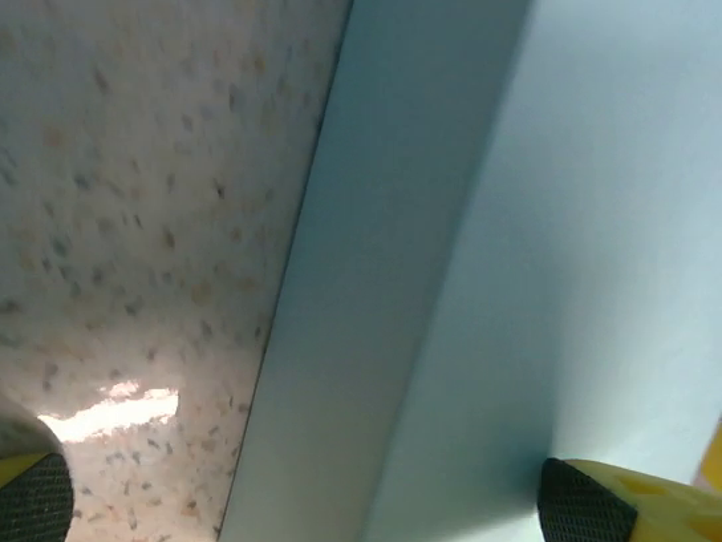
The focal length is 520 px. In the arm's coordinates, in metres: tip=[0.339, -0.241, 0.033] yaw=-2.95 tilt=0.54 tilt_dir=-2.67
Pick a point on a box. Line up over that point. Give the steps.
Box: at (404, 282)
Spot straight below the gripper: (304, 484)
Error right in the image ≈ 0.010 m
Error up in the image ≈ 0.040 m
Image right, in the arm's axes = (cos(yaw), sin(yaw)) = (cos(-2.95), sin(-2.95)) = (-0.982, -0.190)
Image up, in the arm's axes = (-sin(yaw), cos(yaw)) = (0.190, -0.982)
Move = error right × image right + error up × image up = 0.010 × (-0.982, -0.190) + 0.040 × (0.190, -0.982) = (-0.002, -0.041) m
New position = tip + move = (0.339, -0.241) + (-0.002, -0.041) = (0.337, -0.282) m
Length of the move = √((-0.002)² + (-0.041)²) = 0.041 m
Lined up before the move (within 0.02 m)? 0.041 ≥ 0.02, so no
